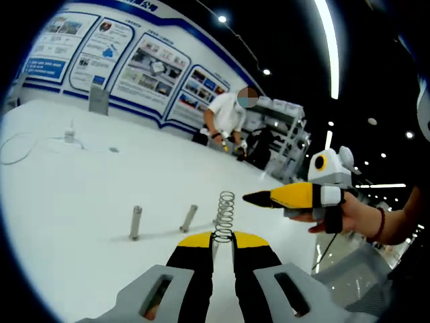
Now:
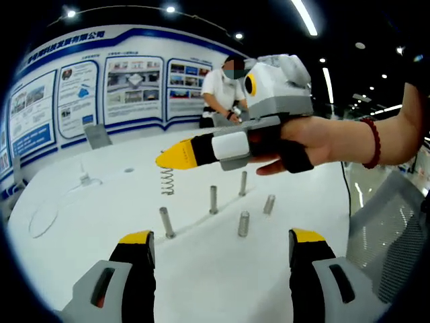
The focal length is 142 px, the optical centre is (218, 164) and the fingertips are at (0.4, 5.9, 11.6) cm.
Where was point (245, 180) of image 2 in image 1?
[225, 211]
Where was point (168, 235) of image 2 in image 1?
[132, 236]
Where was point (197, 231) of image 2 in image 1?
[161, 242]
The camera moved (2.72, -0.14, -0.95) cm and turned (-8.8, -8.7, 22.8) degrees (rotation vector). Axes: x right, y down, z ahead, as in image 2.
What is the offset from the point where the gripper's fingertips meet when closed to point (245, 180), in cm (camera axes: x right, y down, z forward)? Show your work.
In image 1: (225, 211)
Lens distortion: small
With the camera's turn undone = (225, 211) rotated by (8.8, 8.7, -22.8) degrees = (259, 179)
Disparity in x = 259 − 245 = 14 px
Pixels from centre = 259 − 218 = 41 px
Depth = (focal length × move right − pixels from centre × move ahead) ÷ disparity = (142 × 2.72 − 41 × (-0.95)) ÷ 14 = (386.24 − (-38.95)) ÷ 14 = 425.19 ÷ 14 = 30.4 cm
Right of the camera = (x − centre x) × depth ÷ focal length = (245 − 218) × 30.4 ÷ 142 = 5.8 cm
Down from the camera = (y − centre y) × depth ÷ focal length = (180 − 164) × 30.4 ÷ 142 = 3.4 cm
Offset = (right, down, depth) − fingertips = (5.8, 3.4, 30.4) − (0.4, 5.9, 11.6) = (5.4, -2.5, 18.8) cm
Would the fingertips close on that exact spot? no
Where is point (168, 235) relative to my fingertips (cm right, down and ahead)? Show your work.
In image 1: (132, 236)
Lens distortion: too large to triangulate
Depth by eye ≈ 19.8 cm
Right of the camera ≈ -8.0 cm
Down from the camera ≈ 11.2 cm
Offset = (right, down, depth) − fingertips = (-8.0, 11.2, 19.8) − (0.4, 5.9, 11.6) = (-8.4, 5.3, 8.2) cm
Would the fingertips close on that exact spot? no
